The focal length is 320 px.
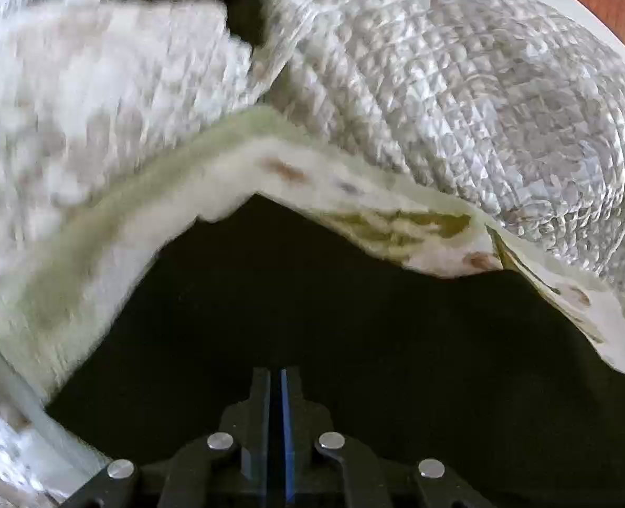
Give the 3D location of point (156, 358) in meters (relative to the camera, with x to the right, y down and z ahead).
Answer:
(-0.068, 0.045, 0.124)

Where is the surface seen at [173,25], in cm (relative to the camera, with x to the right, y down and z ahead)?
(-13.2, -24.5, 25.1)

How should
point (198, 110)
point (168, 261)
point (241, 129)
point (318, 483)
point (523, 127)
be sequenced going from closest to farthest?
point (318, 483), point (168, 261), point (198, 110), point (241, 129), point (523, 127)

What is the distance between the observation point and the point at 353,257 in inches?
8.45

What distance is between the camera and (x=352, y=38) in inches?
16.84

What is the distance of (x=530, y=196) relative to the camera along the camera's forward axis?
477 millimetres

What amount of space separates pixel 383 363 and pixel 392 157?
1.354 feet

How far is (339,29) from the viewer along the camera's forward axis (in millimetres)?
423

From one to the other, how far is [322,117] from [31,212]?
425 millimetres

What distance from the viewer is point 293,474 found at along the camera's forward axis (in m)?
0.060

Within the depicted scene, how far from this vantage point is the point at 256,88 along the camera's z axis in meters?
0.439

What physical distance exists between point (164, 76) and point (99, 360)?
0.255 m

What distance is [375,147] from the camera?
488mm

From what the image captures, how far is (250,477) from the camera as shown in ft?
0.195

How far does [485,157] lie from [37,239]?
0.592 m

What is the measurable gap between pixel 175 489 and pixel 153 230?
6.67 inches

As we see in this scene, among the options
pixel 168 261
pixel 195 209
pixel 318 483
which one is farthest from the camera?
pixel 195 209

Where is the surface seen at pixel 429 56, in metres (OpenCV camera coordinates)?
(0.199, -0.325, 0.433)

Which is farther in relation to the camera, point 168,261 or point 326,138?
point 326,138

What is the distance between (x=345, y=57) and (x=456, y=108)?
0.194 meters

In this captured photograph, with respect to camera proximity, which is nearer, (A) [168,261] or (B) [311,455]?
(B) [311,455]

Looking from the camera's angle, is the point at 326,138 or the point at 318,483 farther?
the point at 326,138

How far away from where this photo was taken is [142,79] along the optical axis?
0.219 metres
